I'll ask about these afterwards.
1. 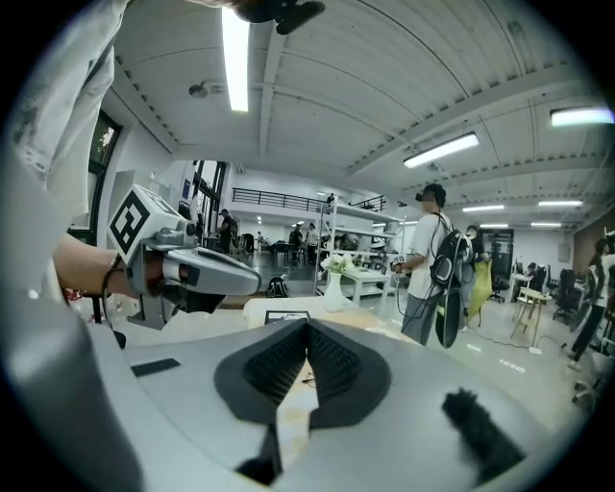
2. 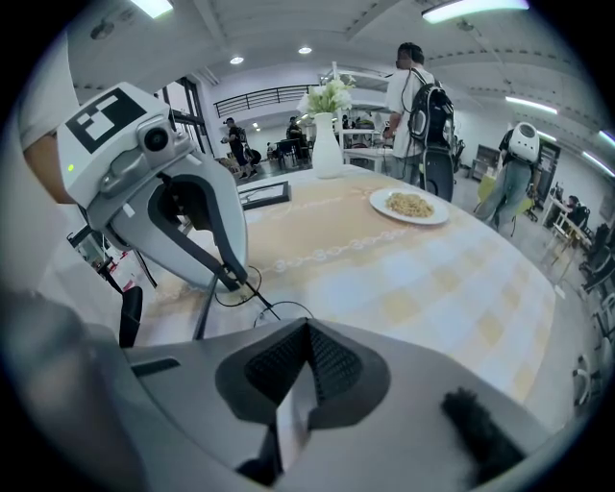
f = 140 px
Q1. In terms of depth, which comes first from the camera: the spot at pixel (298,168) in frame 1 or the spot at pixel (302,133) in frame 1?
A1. The spot at pixel (302,133) in frame 1.

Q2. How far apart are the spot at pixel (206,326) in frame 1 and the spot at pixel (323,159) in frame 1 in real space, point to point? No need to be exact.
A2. 12 feet.

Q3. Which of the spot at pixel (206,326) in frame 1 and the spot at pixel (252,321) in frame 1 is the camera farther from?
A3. The spot at pixel (206,326) in frame 1.

